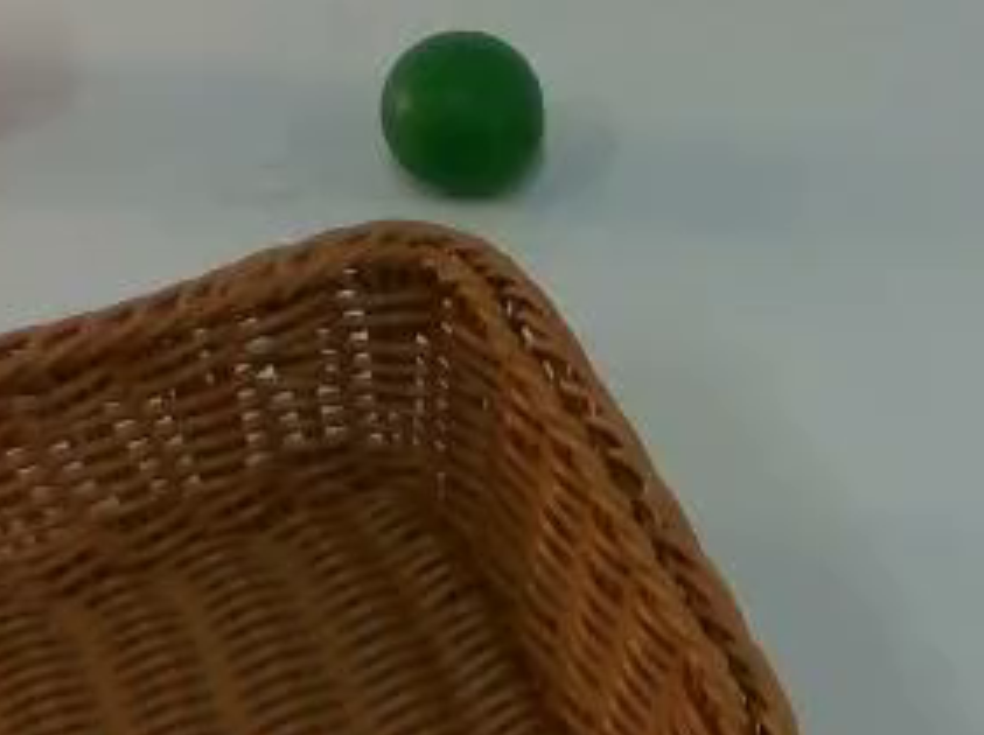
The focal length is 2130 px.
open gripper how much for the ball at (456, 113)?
around 4.5 centimeters
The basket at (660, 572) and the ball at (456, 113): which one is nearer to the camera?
the basket
